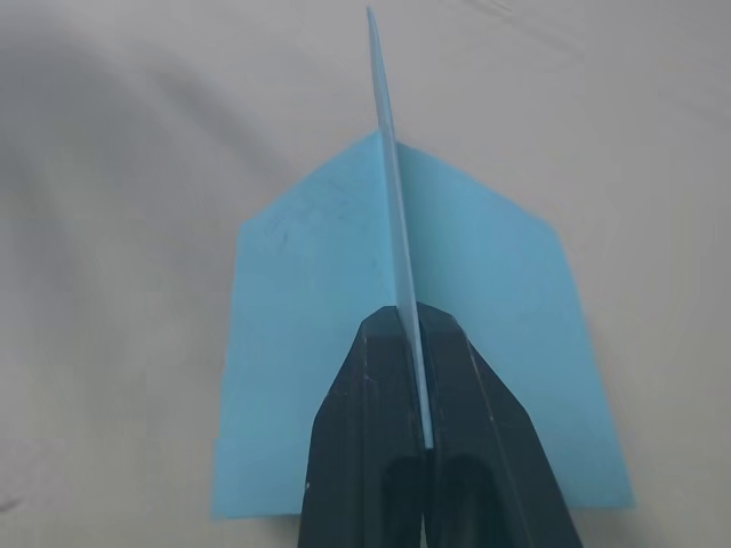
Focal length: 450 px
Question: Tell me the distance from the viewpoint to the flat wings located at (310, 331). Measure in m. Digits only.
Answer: 0.114

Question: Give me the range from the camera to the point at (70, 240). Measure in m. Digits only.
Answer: 0.155

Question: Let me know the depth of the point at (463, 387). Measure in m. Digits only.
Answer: 0.068

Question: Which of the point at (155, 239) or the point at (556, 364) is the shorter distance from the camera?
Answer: point at (556, 364)

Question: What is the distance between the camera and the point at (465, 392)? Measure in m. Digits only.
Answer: 0.067

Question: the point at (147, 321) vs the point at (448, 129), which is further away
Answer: point at (448, 129)

